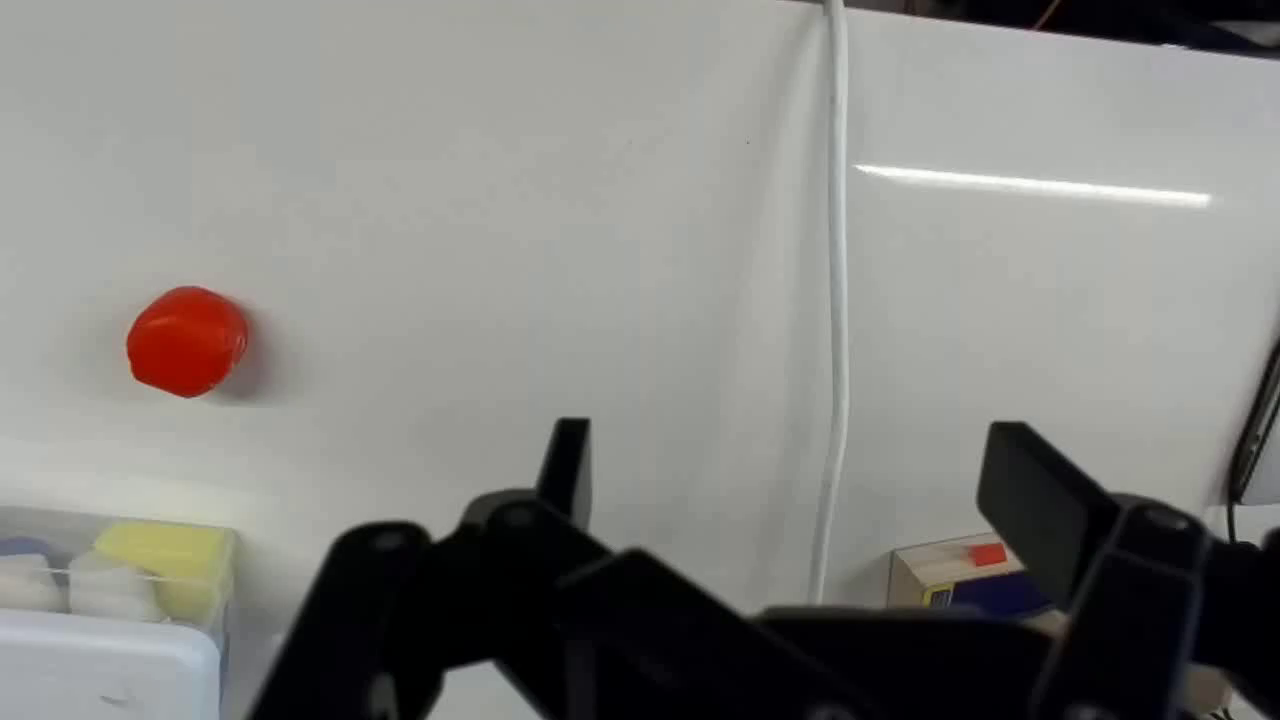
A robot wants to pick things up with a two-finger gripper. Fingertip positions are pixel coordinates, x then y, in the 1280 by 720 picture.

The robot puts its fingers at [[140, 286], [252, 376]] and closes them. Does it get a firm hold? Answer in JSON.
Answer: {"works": true}

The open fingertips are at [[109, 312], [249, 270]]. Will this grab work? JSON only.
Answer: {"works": false, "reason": "slips"}

